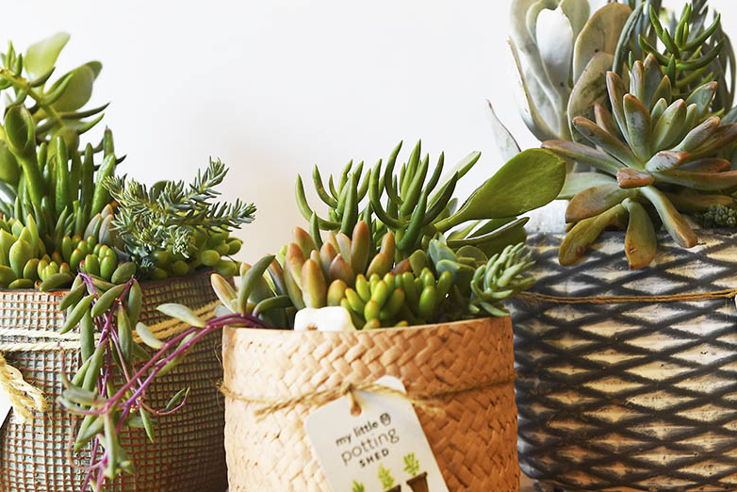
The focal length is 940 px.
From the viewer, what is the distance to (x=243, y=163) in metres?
1.06

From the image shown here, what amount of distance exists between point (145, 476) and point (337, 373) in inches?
9.4

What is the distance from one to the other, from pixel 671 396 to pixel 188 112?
23.8 inches

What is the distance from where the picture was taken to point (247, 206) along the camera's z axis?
2.62 ft

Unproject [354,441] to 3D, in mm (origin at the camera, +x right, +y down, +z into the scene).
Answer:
(-9, 128, 623)

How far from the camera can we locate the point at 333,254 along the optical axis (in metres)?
0.67

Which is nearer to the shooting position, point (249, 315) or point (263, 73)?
point (249, 315)

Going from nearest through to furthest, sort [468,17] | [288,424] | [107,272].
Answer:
[288,424] < [107,272] < [468,17]

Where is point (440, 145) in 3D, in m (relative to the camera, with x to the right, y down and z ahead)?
(0.08, -0.11, 1.06)

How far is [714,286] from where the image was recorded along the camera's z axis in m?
0.74

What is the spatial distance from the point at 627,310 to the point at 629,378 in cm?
5

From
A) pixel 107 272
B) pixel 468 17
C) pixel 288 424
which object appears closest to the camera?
pixel 288 424

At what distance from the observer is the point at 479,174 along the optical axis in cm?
106

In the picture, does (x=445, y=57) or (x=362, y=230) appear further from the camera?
(x=445, y=57)

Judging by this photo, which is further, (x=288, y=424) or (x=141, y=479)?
(x=141, y=479)

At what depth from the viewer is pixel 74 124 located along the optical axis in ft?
3.00

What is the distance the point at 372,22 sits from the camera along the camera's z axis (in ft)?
3.46

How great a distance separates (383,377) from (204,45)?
565 mm

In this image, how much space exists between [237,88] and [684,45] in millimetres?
518

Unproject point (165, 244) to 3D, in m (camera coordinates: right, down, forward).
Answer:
(-0.16, 0.00, 0.77)

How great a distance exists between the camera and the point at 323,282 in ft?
2.16

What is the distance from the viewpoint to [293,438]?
2.10 feet

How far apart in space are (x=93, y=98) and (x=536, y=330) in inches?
22.2
